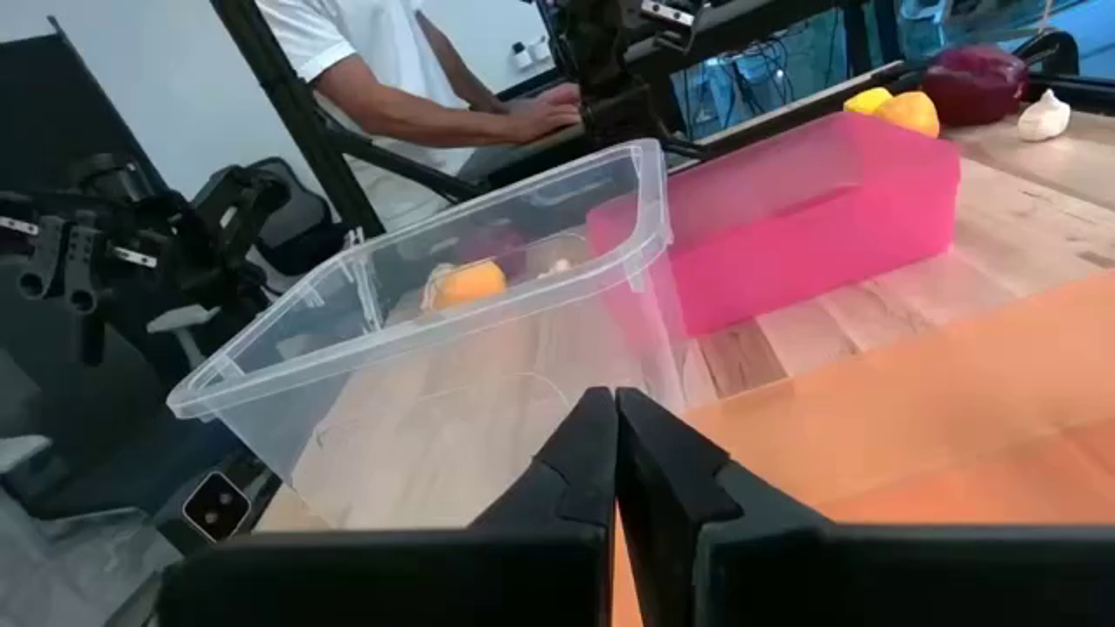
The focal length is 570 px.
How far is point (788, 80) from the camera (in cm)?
328.8
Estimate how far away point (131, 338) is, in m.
1.849
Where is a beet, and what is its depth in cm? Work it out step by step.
Pixel: (973, 84)
Edge pixels: (974, 46), (974, 124)
Apparent size = 124 − 46 = 78 px
True size ≈ 7.2 cm
Distance from the camera = focal length × true size ÷ apparent size = 570 × 7.2 ÷ 78 = 52.6 cm
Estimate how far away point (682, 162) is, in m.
0.729
